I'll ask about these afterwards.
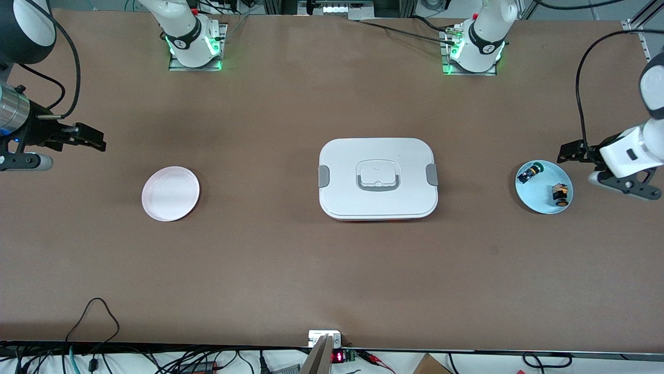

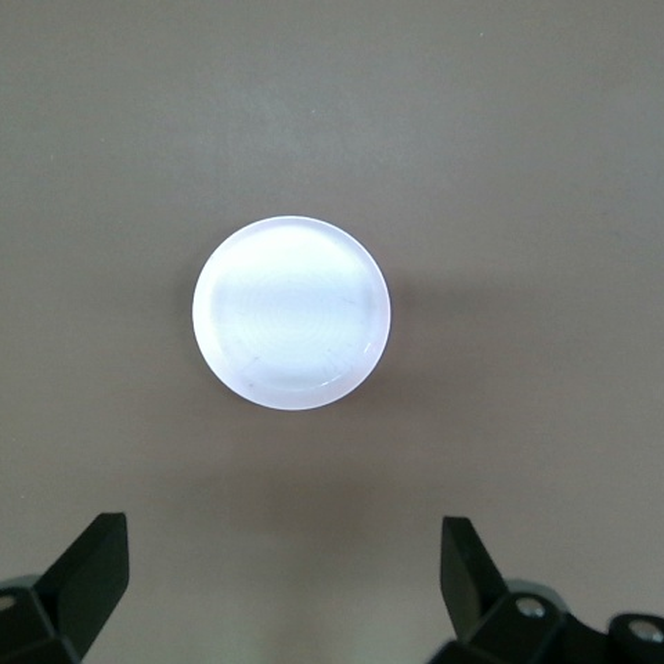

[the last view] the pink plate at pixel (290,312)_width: 18.7 centimeters
